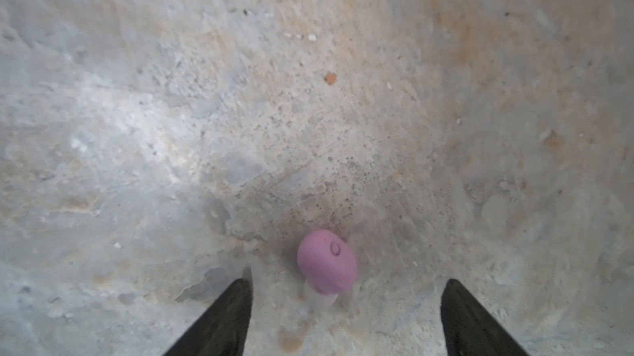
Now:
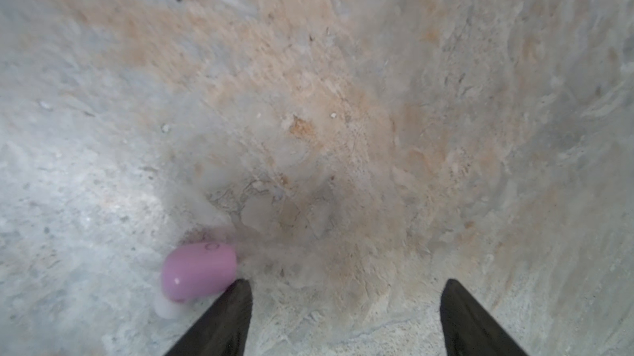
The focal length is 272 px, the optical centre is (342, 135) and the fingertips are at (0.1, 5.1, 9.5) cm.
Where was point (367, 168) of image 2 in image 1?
[590, 189]
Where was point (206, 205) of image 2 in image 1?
[461, 193]
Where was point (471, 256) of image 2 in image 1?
out of view
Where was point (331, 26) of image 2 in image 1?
[609, 55]
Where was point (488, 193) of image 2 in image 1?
out of view
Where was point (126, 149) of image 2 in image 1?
[426, 133]
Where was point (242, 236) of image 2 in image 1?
[476, 227]
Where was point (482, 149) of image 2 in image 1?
out of view
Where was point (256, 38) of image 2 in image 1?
[549, 56]
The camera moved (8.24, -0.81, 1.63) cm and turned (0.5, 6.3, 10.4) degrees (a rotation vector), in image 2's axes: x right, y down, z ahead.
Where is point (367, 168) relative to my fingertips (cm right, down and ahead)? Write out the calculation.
Same point in image 1: (590, 189)
Lens distortion: small
Corrected for the turn = (590, 189) rotated by (-0.5, -6.3, -10.4) degrees = (546, 147)
Shift in x = 546 - 367 = 179 px
Pixels from centre = 546 - 342 = 204 px
Depth = (focal length * move right - pixels from centre * move ahead) / shift = (272 * 8.24 - 204 * 1.63) / 179 = (2241.28 - 332.52) / 179 = 1908.76 / 179 = 10.7 cm
Right of the camera = (x - centre x) * depth / focal length = (367 - 342) * 10.7 / 272 = 1.0 cm
Down from the camera = (y - centre y) * depth / focal length = (168 - 135) * 10.7 / 272 = 1.3 cm
From the fingertips = (right, down, depth) - fingertips = (1.0, 1.3, 10.7) - (0.1, 5.1, 9.5) = (0.9, -3.8, 1.2) cm
Between the fingers? no
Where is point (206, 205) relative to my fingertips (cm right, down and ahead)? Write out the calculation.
Same point in image 1: (461, 193)
Lens distortion: small
Corrected for the turn = (461, 193) rotated by (-0.5, -6.3, -10.4) degrees = (435, 174)
Shift in x = 435 - 206 = 229 px
Pixels from centre = 435 - 342 = 93 px
Depth = (focal length * move right - pixels from centre * move ahead) / shift = (272 * 8.24 - 93 * 1.63) / 229 = (2241.28 - 151.59) / 229 = 2089.69 / 229 = 9.1 cm
Right of the camera ~ -4.6 cm
Down from the camera ~ 2.2 cm
From the fingertips = (right, down, depth) - fingertips = (-4.6, 2.2, 9.1) - (0.1, 5.1, 9.5) = (-4.7, -2.9, -0.4) cm
Between the fingers? no
